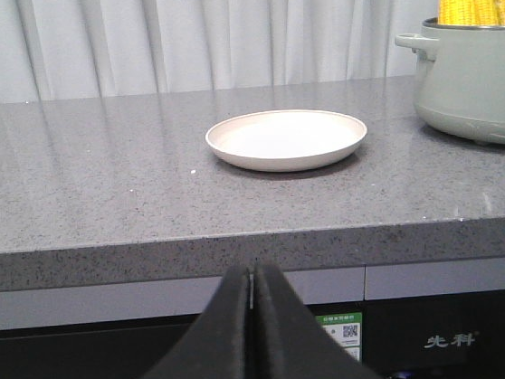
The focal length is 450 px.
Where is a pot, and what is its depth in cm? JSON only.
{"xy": [481, 78], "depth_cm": 48.1}
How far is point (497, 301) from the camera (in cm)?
42.5
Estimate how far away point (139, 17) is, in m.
0.914
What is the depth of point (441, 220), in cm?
37.9
